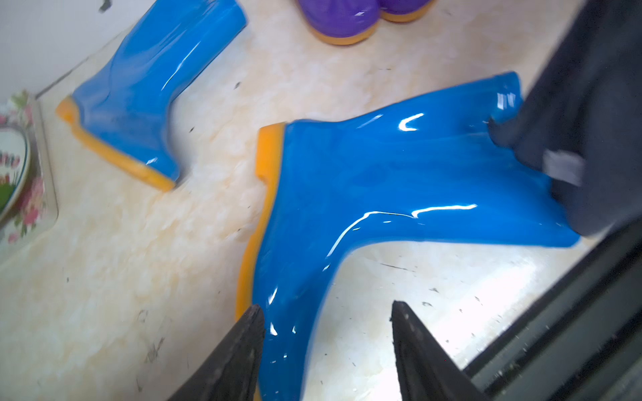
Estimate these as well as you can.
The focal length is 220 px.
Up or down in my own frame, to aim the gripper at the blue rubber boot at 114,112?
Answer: You'd move up.
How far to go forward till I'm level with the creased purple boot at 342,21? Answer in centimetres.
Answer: Roughly 28.5cm.
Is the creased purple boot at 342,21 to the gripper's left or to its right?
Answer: Right, judging by the image.
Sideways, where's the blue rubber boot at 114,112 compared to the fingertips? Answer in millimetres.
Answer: Should be 261mm left.
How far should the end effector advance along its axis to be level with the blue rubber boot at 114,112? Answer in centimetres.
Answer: 23.1cm or so.
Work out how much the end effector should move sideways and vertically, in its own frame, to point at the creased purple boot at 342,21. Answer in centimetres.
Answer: It's 2.5cm right and 14.2cm up.
